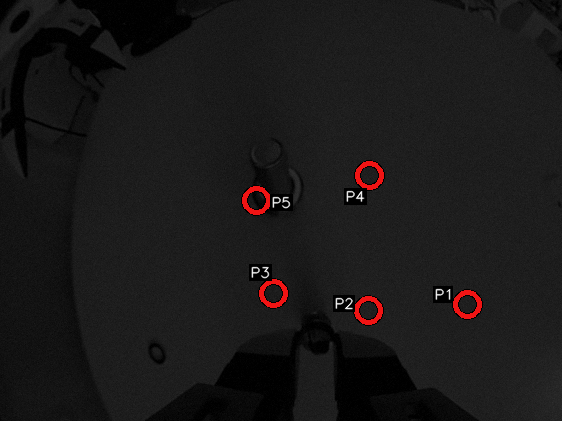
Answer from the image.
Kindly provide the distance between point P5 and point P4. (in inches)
~3.5 inches
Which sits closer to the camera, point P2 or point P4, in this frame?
point P2
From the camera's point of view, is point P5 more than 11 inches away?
no
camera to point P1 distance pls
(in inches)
~5.5 inches
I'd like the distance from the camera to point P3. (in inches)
~6.3 inches
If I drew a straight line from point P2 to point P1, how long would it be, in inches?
~3.5 inches
